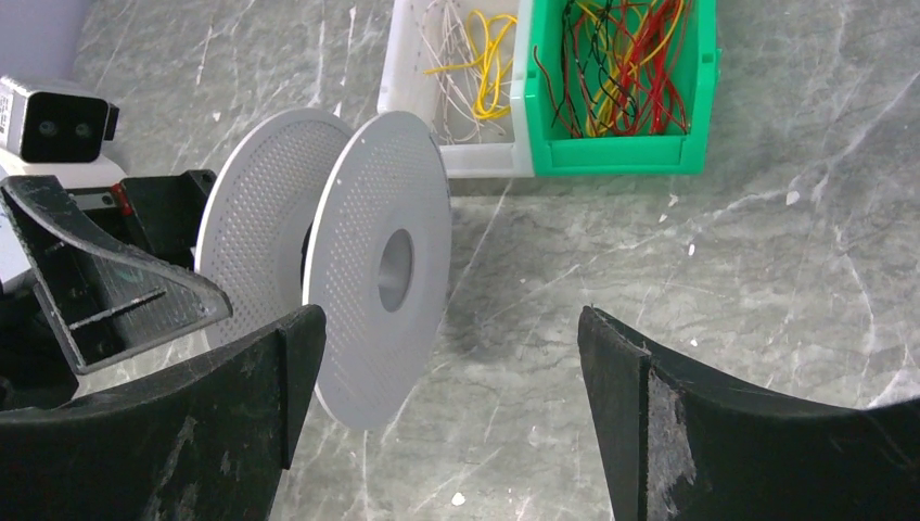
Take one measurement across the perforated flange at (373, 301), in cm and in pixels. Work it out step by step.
Physical span ≈ 18.2 cm
Endpoints: (361, 427), (393, 112)
Span in pixels = √((393 - 361)² + (427 - 112)²) = 317 px
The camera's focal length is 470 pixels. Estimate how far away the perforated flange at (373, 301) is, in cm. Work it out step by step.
Distance = focal length · physical span / span in pixels = 470 · 18.2 / 317 = 27.0 cm
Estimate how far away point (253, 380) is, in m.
0.099
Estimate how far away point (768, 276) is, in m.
0.326
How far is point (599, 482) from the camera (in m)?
0.339
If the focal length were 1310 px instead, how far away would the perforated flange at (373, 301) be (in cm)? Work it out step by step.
Distance = focal length · physical span / span in pixels = 1310 · 18.2 / 317 = 75.2 cm
